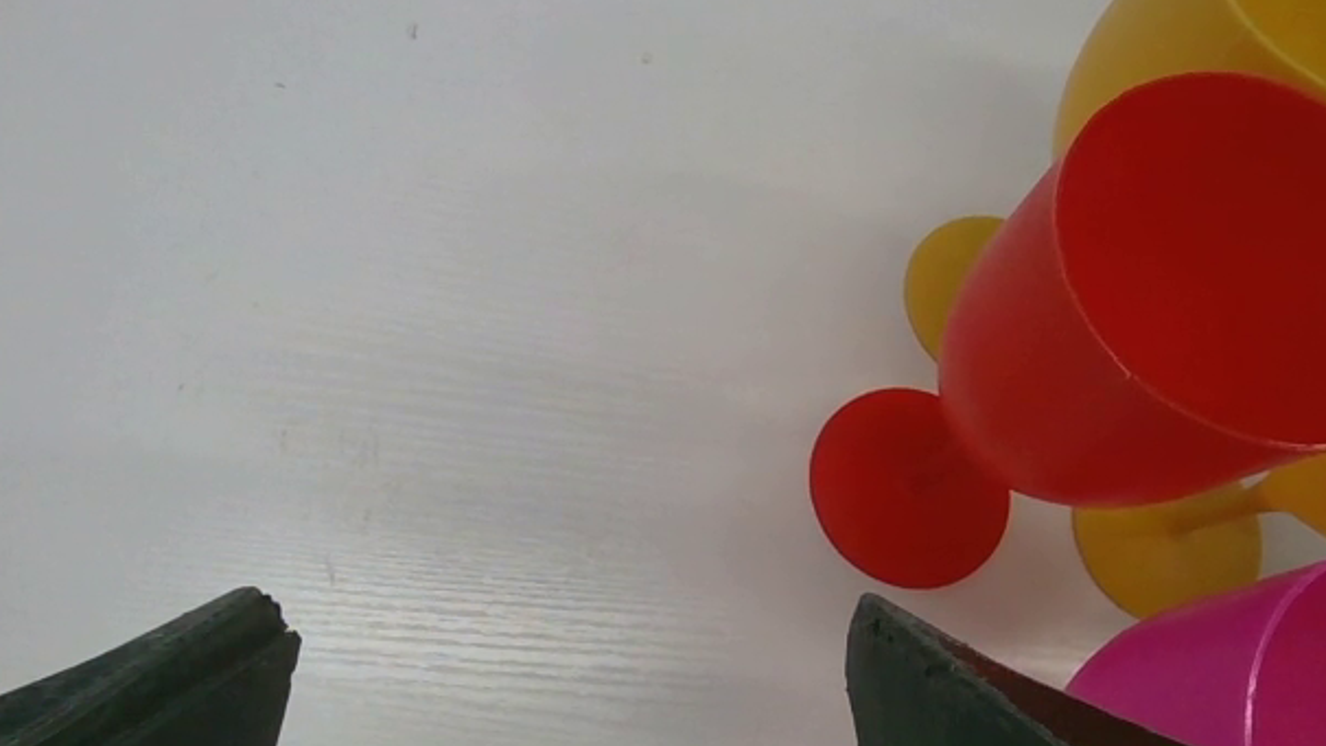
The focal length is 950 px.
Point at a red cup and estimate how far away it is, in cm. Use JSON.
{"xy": [1202, 327], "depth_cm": 21.9}
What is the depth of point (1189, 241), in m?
0.215
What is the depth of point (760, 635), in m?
0.322
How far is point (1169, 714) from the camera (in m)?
0.174
